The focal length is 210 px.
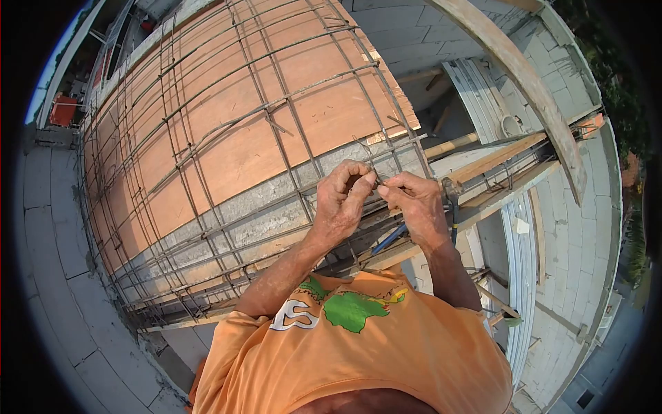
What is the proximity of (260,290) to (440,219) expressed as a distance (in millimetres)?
285

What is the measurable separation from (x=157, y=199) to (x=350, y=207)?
48.5 centimetres

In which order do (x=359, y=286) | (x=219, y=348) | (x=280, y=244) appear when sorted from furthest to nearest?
(x=280, y=244) → (x=359, y=286) → (x=219, y=348)

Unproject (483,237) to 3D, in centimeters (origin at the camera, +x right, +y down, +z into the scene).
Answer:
(275.2, 56.1, 326.8)

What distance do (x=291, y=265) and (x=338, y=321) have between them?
11.3 centimetres

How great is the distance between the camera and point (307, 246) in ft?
0.959

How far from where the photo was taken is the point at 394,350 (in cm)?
16.9

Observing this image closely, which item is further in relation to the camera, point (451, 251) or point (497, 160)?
point (497, 160)

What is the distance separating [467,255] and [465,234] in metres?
0.466

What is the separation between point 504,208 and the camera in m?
1.480

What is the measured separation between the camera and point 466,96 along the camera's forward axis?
1381 millimetres

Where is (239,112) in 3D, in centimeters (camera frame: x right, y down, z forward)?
(-20.2, -19.6, 37.1)

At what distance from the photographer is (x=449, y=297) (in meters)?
0.303

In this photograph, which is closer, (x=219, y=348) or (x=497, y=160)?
(x=219, y=348)

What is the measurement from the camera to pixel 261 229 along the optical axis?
39.7 centimetres

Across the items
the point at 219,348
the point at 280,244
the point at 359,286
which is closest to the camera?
the point at 219,348

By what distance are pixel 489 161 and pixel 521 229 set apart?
170.2 centimetres

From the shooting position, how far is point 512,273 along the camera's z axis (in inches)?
61.40

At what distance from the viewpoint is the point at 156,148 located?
1.260 feet

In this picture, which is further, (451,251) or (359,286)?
(359,286)

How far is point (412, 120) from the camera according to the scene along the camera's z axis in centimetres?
36.8

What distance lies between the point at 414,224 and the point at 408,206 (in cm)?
2.5

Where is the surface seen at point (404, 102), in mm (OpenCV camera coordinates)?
(132, -207, 365)
